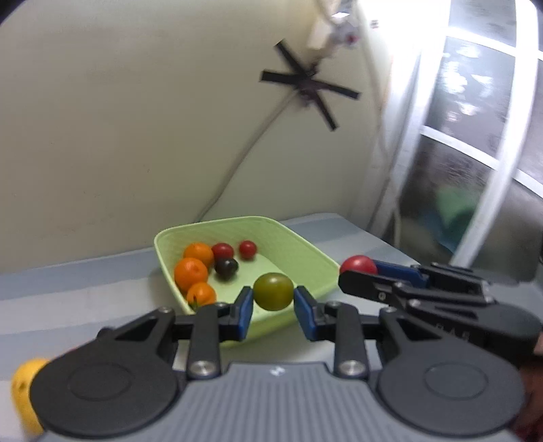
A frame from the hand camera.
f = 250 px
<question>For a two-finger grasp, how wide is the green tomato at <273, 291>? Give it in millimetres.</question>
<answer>Edge to edge, the green tomato at <273, 291> spans 23 mm.</answer>
